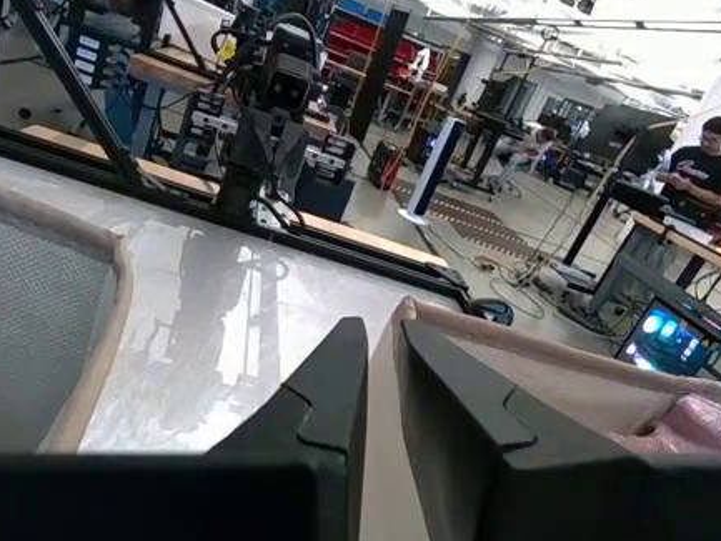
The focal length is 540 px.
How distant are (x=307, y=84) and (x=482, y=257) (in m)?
3.945

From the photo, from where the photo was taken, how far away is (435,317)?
200mm

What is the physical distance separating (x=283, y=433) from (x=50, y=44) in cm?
76.1

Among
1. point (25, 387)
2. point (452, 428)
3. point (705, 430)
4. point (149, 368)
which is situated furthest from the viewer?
point (149, 368)

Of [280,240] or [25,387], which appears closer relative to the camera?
[25,387]

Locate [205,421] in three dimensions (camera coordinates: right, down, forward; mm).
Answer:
(-114, 111, 394)

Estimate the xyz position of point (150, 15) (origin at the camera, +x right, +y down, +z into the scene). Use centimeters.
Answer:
(-85.4, -103.7, 212.9)

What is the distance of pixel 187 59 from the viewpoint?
217.6cm

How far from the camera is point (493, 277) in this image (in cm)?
406.7

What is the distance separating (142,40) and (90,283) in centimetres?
229.6

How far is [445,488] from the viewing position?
0.079 m

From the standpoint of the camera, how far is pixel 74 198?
64.2 centimetres

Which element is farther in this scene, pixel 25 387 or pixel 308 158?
pixel 308 158

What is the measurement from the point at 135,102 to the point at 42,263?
224.7 centimetres

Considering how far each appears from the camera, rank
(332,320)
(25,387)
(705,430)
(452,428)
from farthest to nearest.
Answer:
(332,320) > (705,430) > (25,387) > (452,428)

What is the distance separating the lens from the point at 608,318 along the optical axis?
13.145 ft

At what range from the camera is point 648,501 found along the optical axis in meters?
0.038

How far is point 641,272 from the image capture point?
362.9 centimetres

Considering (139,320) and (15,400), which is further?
(139,320)

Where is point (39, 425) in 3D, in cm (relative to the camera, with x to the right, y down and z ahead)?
(-11.6, 5.6, 18.9)

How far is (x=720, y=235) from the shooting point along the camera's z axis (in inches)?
140.43

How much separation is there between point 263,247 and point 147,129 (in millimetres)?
1714

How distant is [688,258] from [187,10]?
3.323 metres
